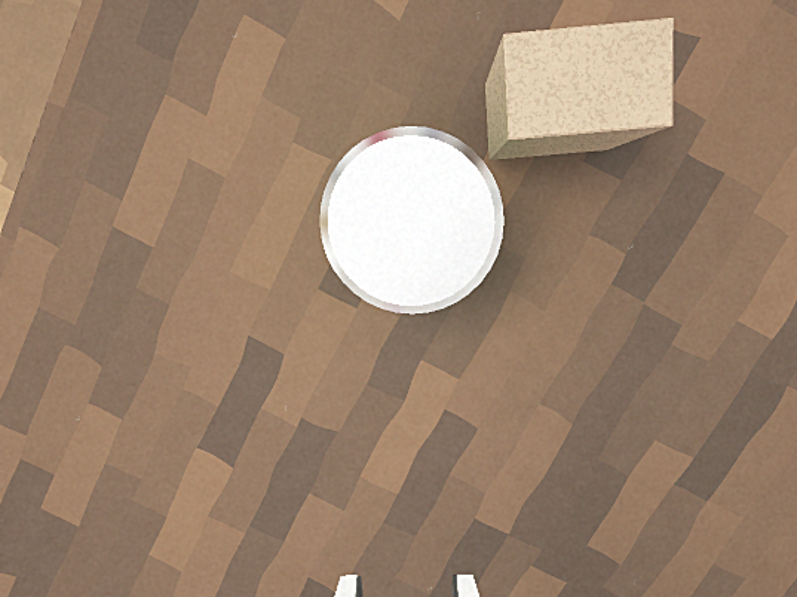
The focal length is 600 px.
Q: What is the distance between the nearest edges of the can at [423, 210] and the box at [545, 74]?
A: 0.014 metres
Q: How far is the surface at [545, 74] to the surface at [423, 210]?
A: 0.071 metres
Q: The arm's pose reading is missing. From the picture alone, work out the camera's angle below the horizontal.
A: 81°
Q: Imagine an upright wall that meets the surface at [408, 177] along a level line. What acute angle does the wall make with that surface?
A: 90°
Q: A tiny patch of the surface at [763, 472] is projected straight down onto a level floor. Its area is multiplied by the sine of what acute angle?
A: 90°
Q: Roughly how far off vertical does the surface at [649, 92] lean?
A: 90°
